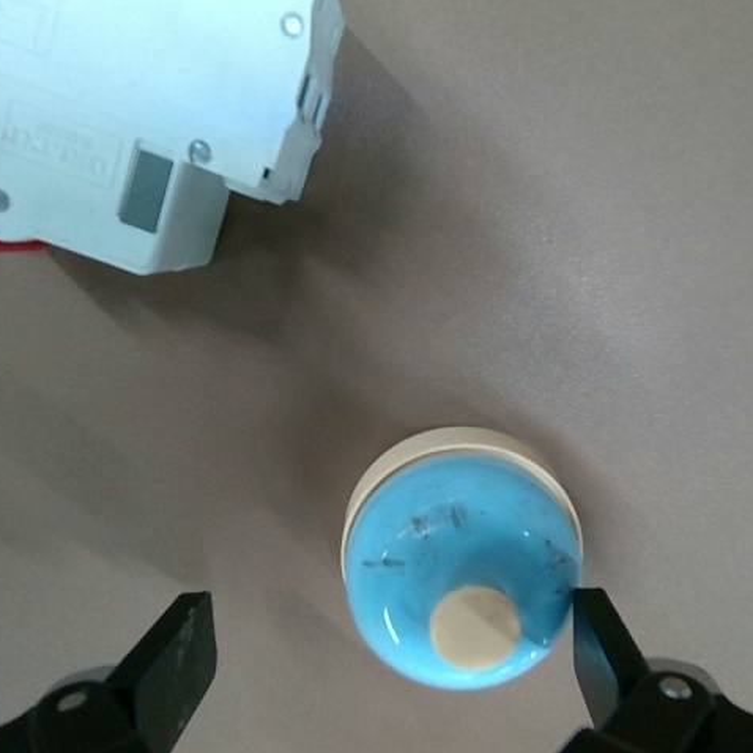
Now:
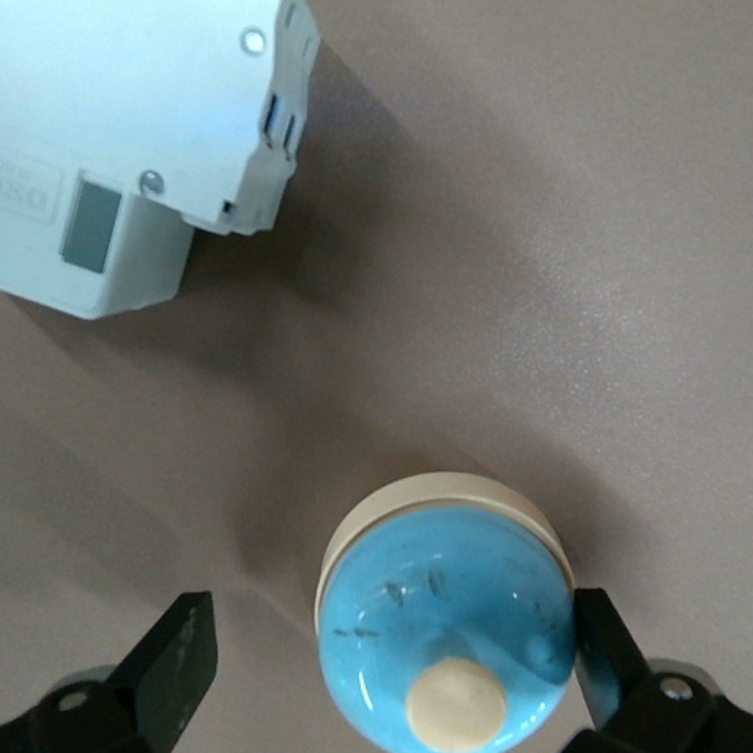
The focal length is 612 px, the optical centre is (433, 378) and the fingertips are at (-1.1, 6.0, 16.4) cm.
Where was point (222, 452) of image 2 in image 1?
[250, 408]
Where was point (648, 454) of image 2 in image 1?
[638, 443]
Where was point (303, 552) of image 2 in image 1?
[324, 505]
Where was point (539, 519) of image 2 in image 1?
[549, 471]
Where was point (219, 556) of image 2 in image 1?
[248, 505]
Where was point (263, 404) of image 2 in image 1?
[289, 362]
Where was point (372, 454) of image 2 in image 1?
[389, 416]
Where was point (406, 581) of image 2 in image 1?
[431, 517]
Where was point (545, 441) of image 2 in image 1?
[541, 423]
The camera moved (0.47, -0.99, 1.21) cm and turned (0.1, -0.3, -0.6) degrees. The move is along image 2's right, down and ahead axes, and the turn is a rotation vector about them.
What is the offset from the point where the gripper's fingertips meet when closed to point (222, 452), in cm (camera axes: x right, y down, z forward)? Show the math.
Match in image 1: (250, 408)
Lens distortion: small
With the camera's turn undone = (250, 408) rotated by (-0.1, 0.3, 0.6) degrees = (253, 407)
Disparity in y = 407 - 452 = -45 px
Pixels from centre = 407 - 378 = 29 px
Depth = (focal length × move down - pixels from centre × move ahead) / disparity = (612 × (-0.99) - 29 × 1.21) / (-45) = (-605.88 - 35.09) / (-45) = -640.97 / (-45) = 14.2 cm
Right of the camera = (x - centre x) × depth / focal length = (222 - 433) × 14.2 / 612 = -4.9 cm
Down from the camera = (y - centre y) × depth / focal length = (452 - 378) × 14.2 / 612 = 1.7 cm
From the fingertips = (right, down, depth) - fingertips = (-4.9, 1.7, 14.2) - (-1.1, 6.0, 16.4) = (-3.8, -4.3, -2.2) cm
Between the fingers? no
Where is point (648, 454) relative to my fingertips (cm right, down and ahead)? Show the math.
Match in image 1: (638, 443)
Lens distortion: small
With the camera's turn undone = (638, 443) rotated by (-0.1, 0.3, 0.6) degrees = (641, 446)
Disparity in y = 446 - 454 = -8 px, too small to triangulate
Estimated depth ≈ 15.0 cm
Right of the camera = (x - centre x) × depth / focal length = (648 - 433) × 15.0 / 612 = 5.3 cm
Down from the camera = (y - centre y) × depth / focal length = (454 - 378) × 15.0 / 612 = 1.9 cm
From the fingertips = (right, down, depth) - fingertips = (5.3, 1.9, 15.0) - (-1.1, 6.0, 16.4) = (6.4, -4.1, -1.4) cm
Between the fingers? no
